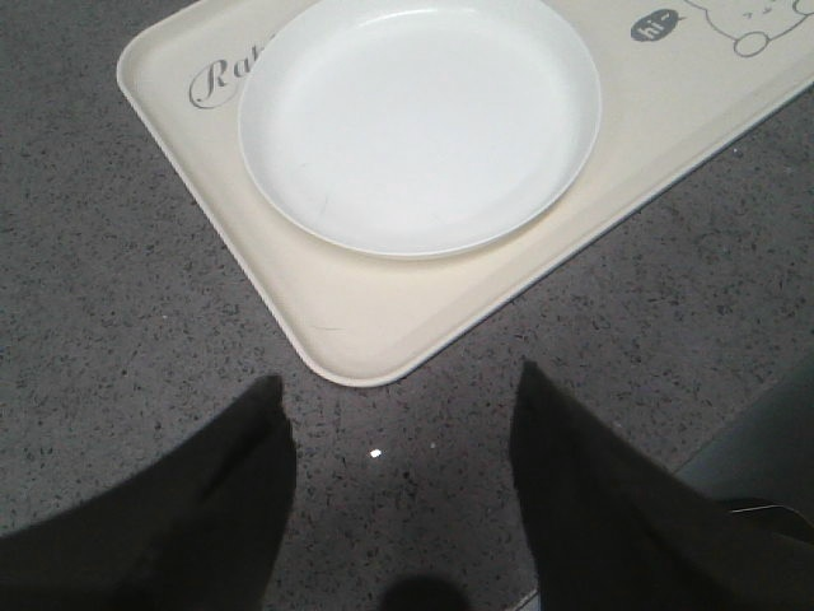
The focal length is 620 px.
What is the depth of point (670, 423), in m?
0.252
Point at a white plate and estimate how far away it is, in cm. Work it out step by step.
Position in the image: (413, 127)
Endpoints: (239, 128), (597, 128)
Apparent span = 597 − 239 = 358 px
Physical span ≈ 17.9 cm
Depth = focal length × physical span / apparent span = 620 × 17.9 / 358 = 31.0 cm
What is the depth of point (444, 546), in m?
0.239
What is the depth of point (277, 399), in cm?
10.7
